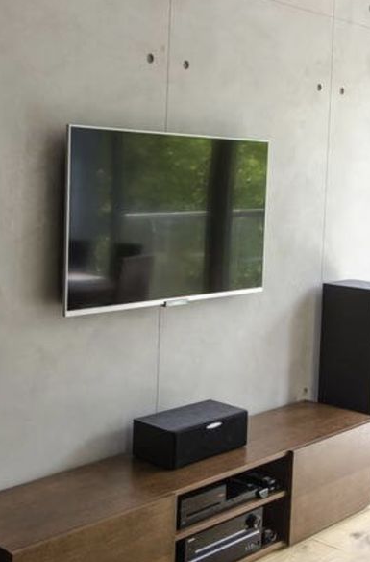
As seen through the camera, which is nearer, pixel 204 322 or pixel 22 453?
pixel 22 453

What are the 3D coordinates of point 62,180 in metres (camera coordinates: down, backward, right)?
(-0.36, -3.14, -0.43)

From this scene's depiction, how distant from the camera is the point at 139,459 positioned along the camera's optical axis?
340 cm

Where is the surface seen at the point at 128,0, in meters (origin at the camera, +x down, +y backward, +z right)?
(-1.06, -3.32, -0.21)

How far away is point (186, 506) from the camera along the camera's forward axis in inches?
126

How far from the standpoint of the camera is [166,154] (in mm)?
3378

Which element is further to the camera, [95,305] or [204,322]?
[204,322]

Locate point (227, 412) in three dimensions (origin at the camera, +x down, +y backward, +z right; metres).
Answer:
(0.52, -3.58, 0.17)

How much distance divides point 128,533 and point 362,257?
2431 mm

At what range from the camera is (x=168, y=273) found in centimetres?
349

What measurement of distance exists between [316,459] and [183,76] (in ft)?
5.56

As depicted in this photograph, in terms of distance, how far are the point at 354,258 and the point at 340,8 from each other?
129 centimetres

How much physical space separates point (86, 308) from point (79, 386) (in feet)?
1.10

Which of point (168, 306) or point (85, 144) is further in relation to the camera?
point (168, 306)

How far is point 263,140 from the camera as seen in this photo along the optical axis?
13.2 ft

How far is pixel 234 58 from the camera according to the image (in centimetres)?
384

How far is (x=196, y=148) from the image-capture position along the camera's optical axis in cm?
352

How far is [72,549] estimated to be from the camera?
2721 mm

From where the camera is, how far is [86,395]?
11.0 feet

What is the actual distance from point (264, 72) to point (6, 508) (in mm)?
2228

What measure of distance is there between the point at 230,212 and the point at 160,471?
112 centimetres
